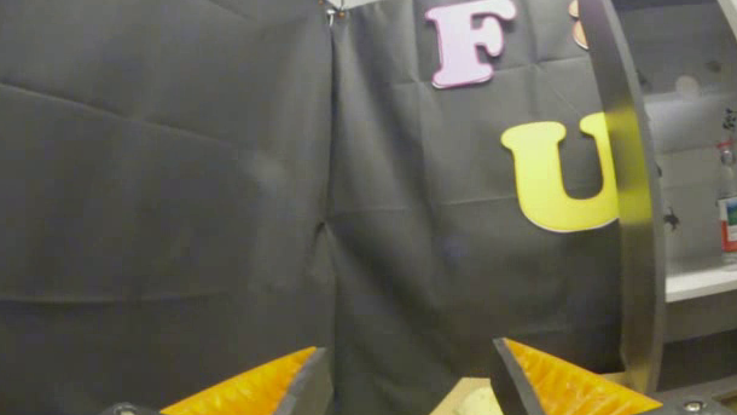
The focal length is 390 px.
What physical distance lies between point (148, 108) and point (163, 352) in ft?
1.863

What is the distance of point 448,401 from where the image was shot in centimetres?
84.7

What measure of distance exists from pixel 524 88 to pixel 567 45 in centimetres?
20.6

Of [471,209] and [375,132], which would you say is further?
[375,132]

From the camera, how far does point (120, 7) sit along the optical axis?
1.960ft

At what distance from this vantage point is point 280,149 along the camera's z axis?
1041mm

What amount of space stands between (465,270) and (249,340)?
57.1 centimetres

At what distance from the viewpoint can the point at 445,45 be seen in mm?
1063

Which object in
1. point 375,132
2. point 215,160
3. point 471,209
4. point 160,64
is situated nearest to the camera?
point 160,64

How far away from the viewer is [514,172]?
2.995 feet

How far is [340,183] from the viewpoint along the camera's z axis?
113.1cm

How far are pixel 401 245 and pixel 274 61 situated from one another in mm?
709

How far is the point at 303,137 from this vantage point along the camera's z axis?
112.3 cm

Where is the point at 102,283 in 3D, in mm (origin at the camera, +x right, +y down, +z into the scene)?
(-493, 178, 579)

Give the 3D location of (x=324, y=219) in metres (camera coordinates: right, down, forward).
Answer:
(-0.132, 0.043, 1.150)

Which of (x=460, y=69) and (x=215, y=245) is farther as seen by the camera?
(x=460, y=69)

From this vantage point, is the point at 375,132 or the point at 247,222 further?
the point at 375,132

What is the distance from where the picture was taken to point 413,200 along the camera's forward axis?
1029 millimetres

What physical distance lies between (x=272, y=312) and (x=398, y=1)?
1207mm

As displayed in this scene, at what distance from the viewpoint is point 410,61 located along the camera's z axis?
3.644 ft

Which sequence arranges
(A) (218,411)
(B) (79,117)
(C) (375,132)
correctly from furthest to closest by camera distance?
(C) (375,132) > (B) (79,117) > (A) (218,411)

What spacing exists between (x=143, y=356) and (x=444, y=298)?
73.8 cm

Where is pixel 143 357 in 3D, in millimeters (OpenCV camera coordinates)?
(-447, 350, 616)
